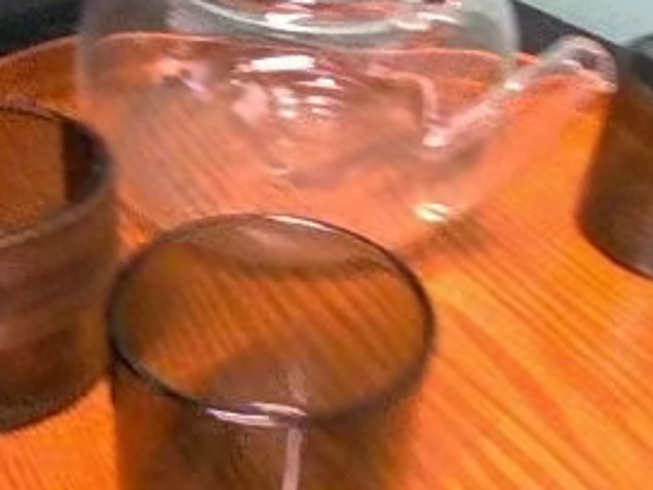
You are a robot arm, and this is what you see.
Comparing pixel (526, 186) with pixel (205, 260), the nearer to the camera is pixel (205, 260).
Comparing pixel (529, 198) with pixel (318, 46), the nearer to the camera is pixel (318, 46).
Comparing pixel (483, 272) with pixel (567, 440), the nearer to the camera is pixel (567, 440).
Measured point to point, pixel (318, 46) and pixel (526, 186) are 12.1 centimeters apart.
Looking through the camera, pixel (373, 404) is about 16.5 centimeters away.
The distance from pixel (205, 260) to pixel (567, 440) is 10.7 centimeters.
